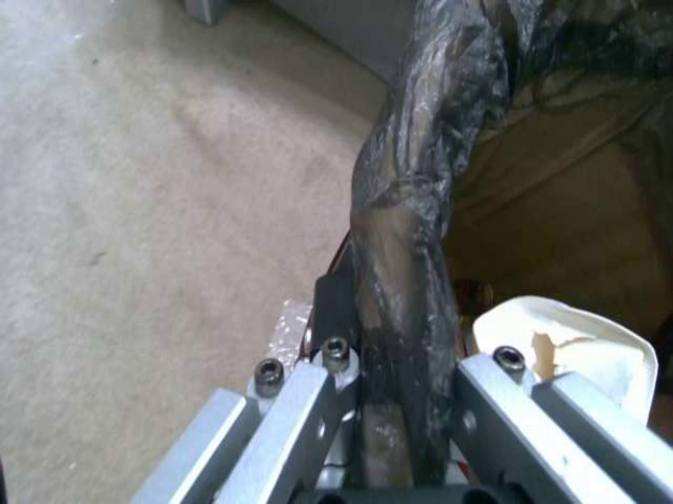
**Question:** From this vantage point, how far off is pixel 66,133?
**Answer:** 47.7 centimeters

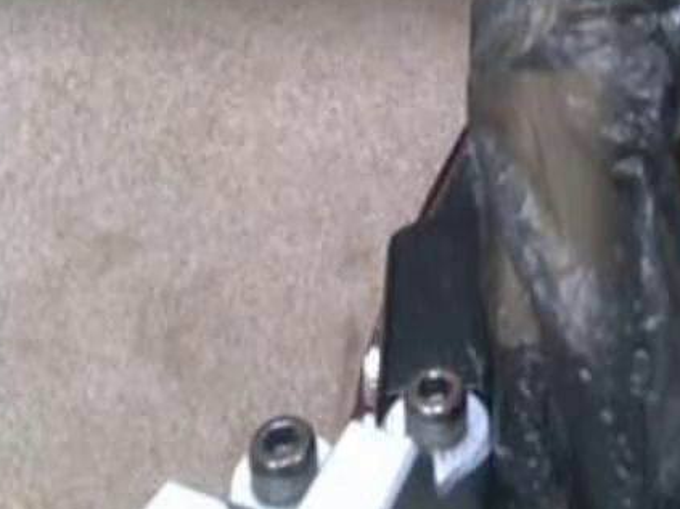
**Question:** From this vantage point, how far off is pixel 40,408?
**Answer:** 41.1 centimeters

